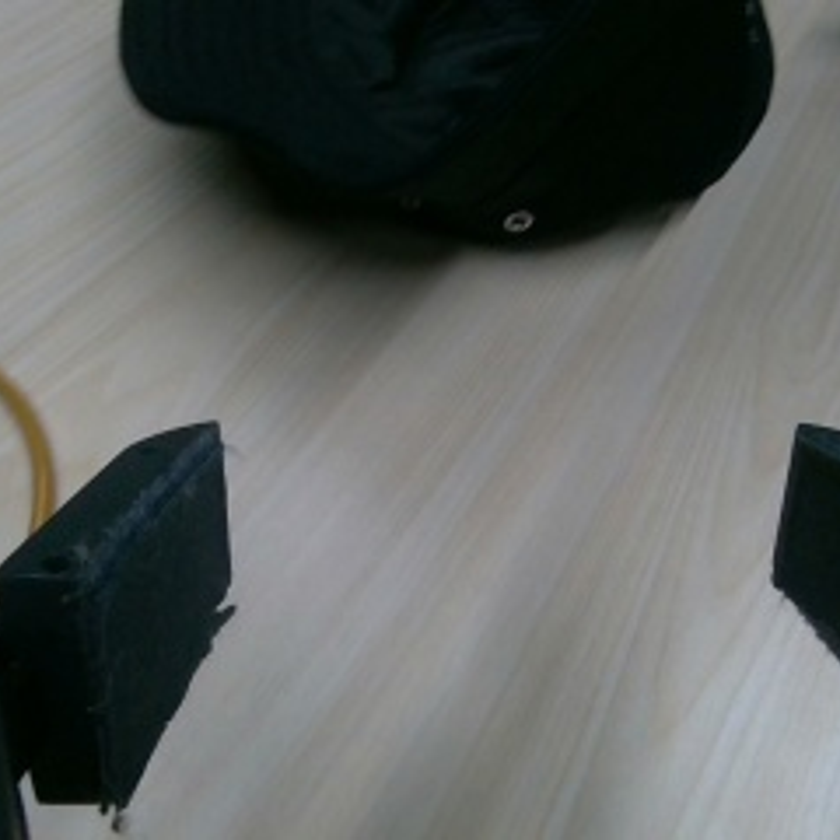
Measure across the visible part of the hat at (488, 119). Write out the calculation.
Physical span ≈ 19.4 cm
Opposite edges: (169, 119), (757, 119)
Span in pixels = 757 − 169 = 588 px
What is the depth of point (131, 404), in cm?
23.2
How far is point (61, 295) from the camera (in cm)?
25.8
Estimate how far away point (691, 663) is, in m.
0.188
